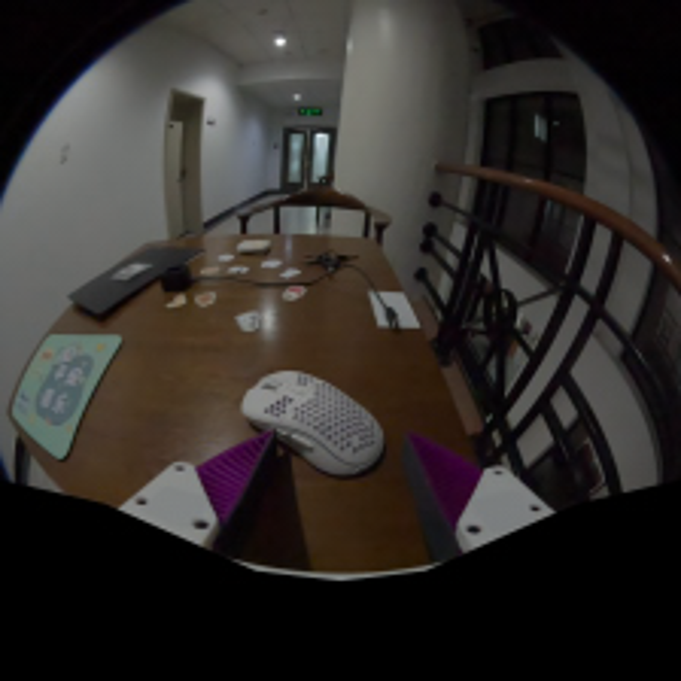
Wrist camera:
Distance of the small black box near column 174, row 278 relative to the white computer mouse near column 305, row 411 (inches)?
My estimate is 14.0 inches.
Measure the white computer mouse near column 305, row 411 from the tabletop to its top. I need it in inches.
It's 1.5 inches tall.
